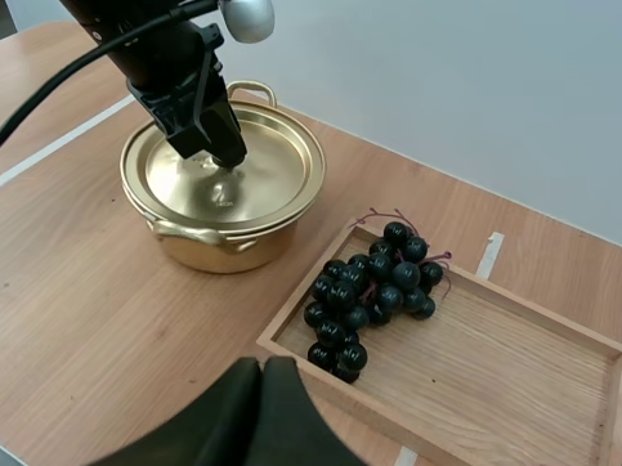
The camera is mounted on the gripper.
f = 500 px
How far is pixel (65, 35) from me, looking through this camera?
I'd estimate 27.0 inches.
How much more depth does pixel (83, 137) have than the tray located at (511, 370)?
About 6.2 inches further away.
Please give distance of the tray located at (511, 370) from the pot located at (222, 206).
10.3 inches
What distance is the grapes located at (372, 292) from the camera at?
About 15.3 inches from the camera.
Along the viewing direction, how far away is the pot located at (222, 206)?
Roughly 15.4 inches from the viewpoint.
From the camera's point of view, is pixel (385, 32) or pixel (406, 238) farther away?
Farther: pixel (385, 32)
